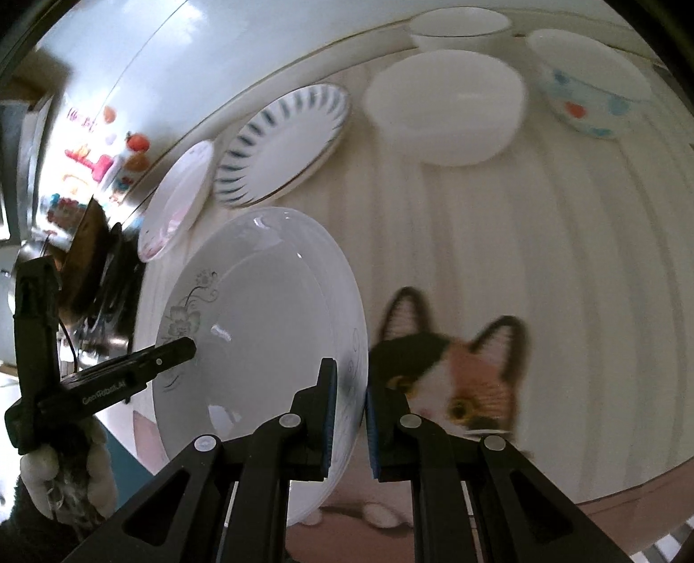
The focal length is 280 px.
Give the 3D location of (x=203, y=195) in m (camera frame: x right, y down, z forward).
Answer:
(-0.189, -0.116, 0.319)

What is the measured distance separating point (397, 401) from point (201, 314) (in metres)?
0.167

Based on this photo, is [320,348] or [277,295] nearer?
[320,348]

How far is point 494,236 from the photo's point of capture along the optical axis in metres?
0.161

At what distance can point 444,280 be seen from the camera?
0.556 feet

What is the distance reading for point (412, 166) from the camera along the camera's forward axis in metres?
0.204

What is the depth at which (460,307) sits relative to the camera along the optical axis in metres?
0.160

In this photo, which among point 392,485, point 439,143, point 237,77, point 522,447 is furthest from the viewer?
point 237,77

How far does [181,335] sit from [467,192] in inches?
9.65

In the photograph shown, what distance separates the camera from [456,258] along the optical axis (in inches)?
6.68

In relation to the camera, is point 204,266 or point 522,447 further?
point 204,266

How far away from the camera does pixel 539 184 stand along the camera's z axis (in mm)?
154

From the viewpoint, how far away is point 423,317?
0.169 m

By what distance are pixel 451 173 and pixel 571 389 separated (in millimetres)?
171

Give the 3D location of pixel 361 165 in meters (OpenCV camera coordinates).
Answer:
(0.012, -0.101, 0.227)

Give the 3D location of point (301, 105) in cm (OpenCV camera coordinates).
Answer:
(-5.7, -22.4, 29.5)

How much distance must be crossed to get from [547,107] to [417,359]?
24.8 centimetres

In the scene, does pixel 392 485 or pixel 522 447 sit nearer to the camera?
pixel 522 447

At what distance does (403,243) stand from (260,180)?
0.613 ft

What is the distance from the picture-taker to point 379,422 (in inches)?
2.97

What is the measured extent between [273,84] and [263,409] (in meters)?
0.411

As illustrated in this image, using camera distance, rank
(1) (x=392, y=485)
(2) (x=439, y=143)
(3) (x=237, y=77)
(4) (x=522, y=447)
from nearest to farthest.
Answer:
(4) (x=522, y=447) < (1) (x=392, y=485) < (2) (x=439, y=143) < (3) (x=237, y=77)

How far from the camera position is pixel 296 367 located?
0.144 meters
